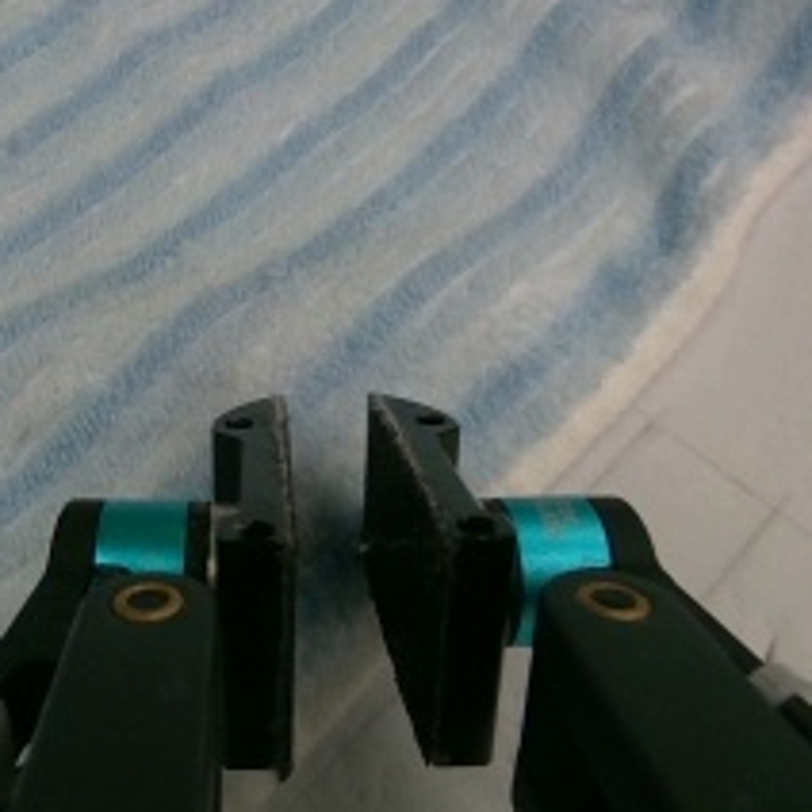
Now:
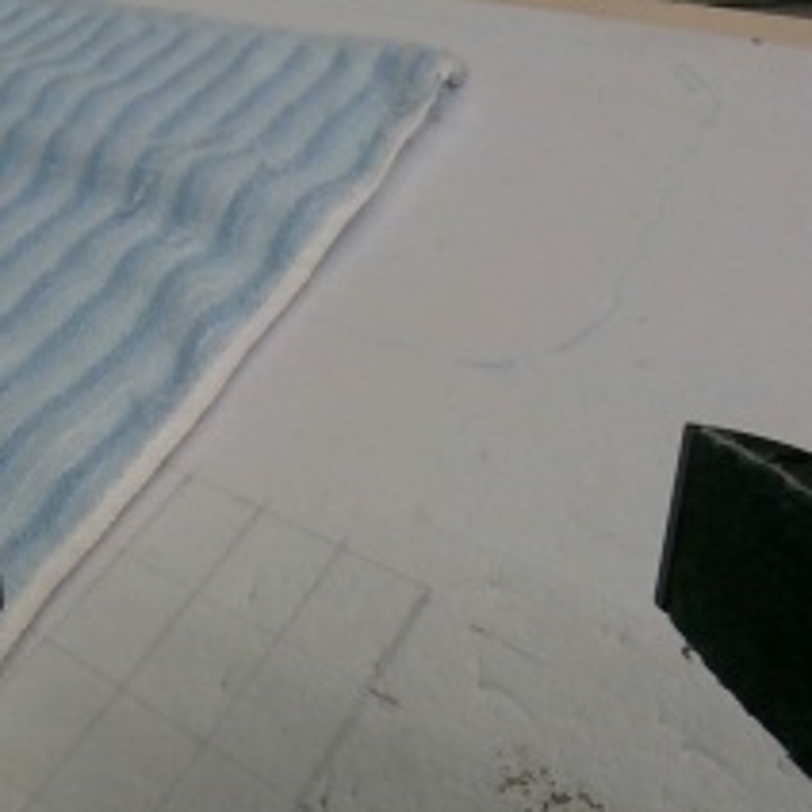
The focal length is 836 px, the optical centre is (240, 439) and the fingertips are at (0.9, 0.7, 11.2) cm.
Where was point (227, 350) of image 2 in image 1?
[743, 204]
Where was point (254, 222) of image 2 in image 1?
out of view
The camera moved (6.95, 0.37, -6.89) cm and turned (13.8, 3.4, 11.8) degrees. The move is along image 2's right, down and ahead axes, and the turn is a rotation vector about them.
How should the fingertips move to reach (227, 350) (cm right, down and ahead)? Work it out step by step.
Match in image 1: (743, 204)
Lens distortion: small
With the camera's turn undone = (743, 204) rotated by (-13.8, -3.4, -11.8) degrees = (622, 330)
Shift in x = 622 − 227 = 395 px
Pixels from centre = 622 − 240 = 382 px
Depth = (focal length × move right − pixels from centre × move ahead) / shift = (836 × 6.95 − 382 × (-6.89)) / 395 = (5810.2 − (-2631.98)) / 395 = 8442.18 / 395 = 21.4 cm
Right of the camera = (x − centre x) × depth / focal length = (227 − 240) × 21.4 / 836 = -0.3 cm
Down from the camera = (y − centre y) × depth / focal length = (350 − 439) × 21.4 / 836 = -2.3 cm
Offset = (right, down, depth) − fingertips = (-0.3, -2.3, 21.4) − (0.9, 0.7, 11.2) = (-1.2, -3.0, 10.2) cm
Between the fingers? no
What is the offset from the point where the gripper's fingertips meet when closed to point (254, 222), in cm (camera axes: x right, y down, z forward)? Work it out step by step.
Match in image 1: out of view, so can't triangulate
Depth ≈ 24.9 cm
Right of the camera = (x − centre x) × depth / focal length = (254 − 240) × 24.9 / 836 = 0.4 cm
Down from the camera = (y − centre y) × depth / focal length = (222 − 439) × 24.9 / 836 = -6.5 cm
Offset = (right, down, depth) − fingertips = (0.4, -6.5, 24.9) − (0.9, 0.7, 11.2) = (-0.5, -7.2, 13.7) cm
Between the fingers? no
